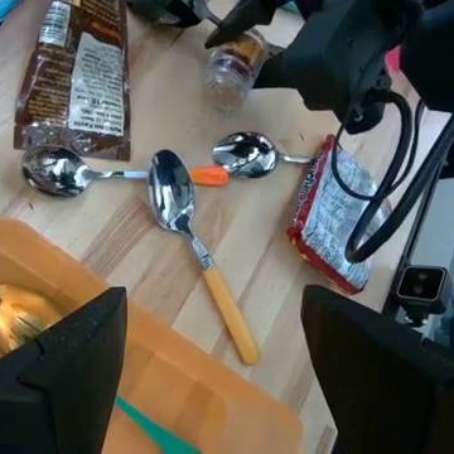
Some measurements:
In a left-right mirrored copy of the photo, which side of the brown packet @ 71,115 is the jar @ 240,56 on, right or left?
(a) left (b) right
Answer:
(a) left
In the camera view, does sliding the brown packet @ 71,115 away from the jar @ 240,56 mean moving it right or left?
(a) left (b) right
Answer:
(a) left
